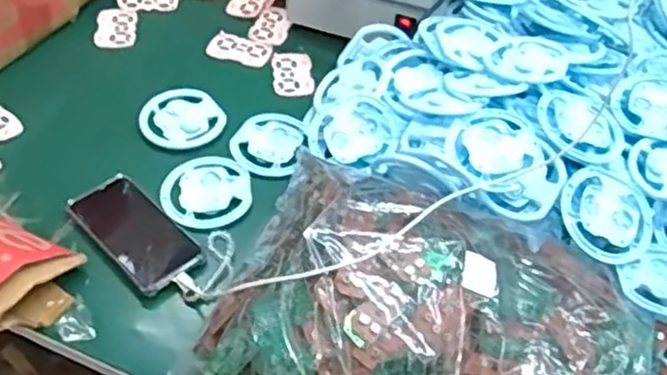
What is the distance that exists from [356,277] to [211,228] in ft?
0.76

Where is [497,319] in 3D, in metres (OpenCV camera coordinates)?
(0.145, 0.117, 0.608)

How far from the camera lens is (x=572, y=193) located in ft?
2.41

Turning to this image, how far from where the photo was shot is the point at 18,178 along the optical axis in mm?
824

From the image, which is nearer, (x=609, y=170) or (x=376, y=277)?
(x=376, y=277)

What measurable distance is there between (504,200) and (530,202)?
0.03 metres

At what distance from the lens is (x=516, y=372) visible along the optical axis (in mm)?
582

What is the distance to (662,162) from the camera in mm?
784

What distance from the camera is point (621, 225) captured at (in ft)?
2.41

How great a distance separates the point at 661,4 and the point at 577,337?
0.68 m

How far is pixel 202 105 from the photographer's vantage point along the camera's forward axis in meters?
0.91

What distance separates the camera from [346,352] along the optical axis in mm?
591

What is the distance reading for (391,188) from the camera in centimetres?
71.1

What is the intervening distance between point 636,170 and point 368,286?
369 mm

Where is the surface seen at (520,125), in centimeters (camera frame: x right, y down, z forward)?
(21.3, -7.1, 77.4)

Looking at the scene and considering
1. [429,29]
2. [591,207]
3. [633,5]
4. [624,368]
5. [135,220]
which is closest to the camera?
[624,368]

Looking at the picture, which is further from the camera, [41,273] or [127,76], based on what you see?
[127,76]

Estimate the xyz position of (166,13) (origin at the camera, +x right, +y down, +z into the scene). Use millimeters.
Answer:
(-259, -271, 1070)

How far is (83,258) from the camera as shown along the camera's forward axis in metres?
0.72

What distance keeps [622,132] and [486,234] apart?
0.25 metres

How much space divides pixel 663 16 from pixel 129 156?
82.1cm

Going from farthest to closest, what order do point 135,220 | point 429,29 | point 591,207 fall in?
point 135,220 > point 429,29 > point 591,207

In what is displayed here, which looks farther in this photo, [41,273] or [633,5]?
[633,5]
